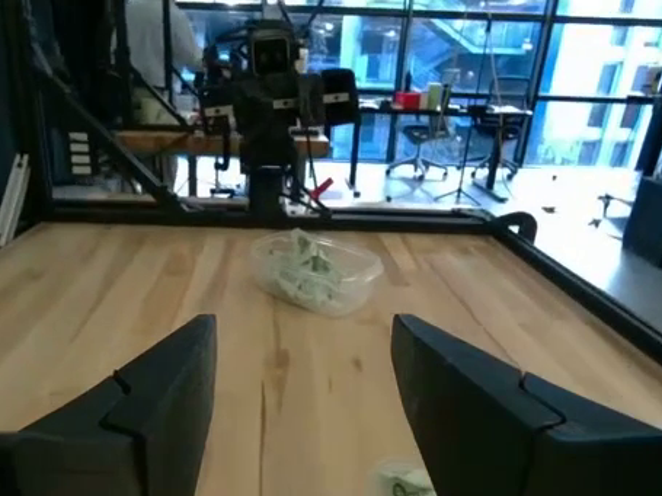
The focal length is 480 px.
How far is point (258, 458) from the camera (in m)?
0.309
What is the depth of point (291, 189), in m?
0.753
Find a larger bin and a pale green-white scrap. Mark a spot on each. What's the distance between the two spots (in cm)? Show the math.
Larger bin: at (313, 272), depth ≈ 51.9 cm
Pale green-white scrap: at (405, 488), depth ≈ 28.8 cm
Offset across the image ≈ 12.9 cm
Depth offset = 51.9 - 28.8 = 23.1 cm
Distance = √(offset across the image² + depth offset²) = √(12.9² + 23.1²) = 26.5 cm
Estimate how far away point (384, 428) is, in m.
0.339
